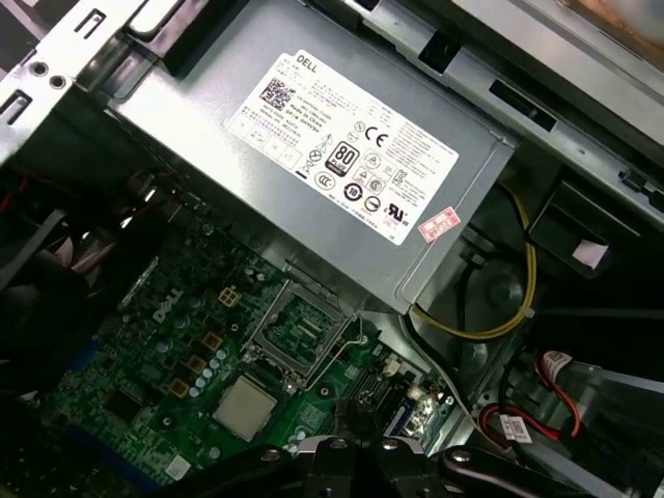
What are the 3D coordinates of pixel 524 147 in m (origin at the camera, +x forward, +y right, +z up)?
(0.165, 0.078, 0.043)

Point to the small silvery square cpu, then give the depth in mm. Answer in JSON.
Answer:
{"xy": [244, 405], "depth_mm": 270}

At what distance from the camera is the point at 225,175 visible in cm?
14.9

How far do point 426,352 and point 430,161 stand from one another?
0.168m

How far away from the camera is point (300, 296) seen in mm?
279

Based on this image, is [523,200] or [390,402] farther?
[390,402]

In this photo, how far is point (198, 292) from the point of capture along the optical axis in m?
0.282

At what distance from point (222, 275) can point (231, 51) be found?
16.3 cm

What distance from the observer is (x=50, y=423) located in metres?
0.263

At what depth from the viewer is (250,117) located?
0.498 feet

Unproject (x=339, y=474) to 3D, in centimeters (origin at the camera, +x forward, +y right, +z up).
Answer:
(9.7, 0.2, -5.3)

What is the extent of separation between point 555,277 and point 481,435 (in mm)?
123

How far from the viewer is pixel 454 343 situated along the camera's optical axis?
0.976 ft

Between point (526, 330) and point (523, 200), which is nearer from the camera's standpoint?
point (523, 200)

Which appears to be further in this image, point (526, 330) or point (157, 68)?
point (526, 330)

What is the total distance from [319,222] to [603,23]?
34.9 cm

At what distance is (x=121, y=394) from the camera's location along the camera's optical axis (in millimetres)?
269

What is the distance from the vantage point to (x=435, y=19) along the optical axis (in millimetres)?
147
